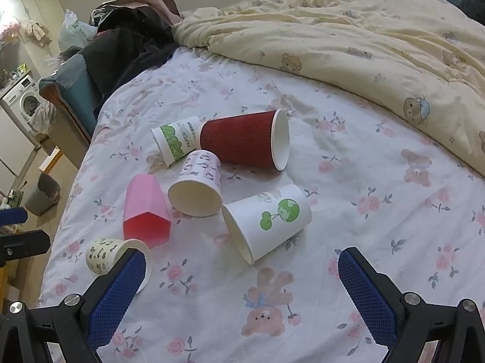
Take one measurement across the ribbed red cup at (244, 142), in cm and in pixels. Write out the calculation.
Actual size ≈ 6.9 cm
Edge pixels: (244, 114), (244, 164)
Size in the image = 164 - 114 = 50 px
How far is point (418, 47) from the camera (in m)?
0.37
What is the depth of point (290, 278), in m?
0.24
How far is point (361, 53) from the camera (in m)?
0.38
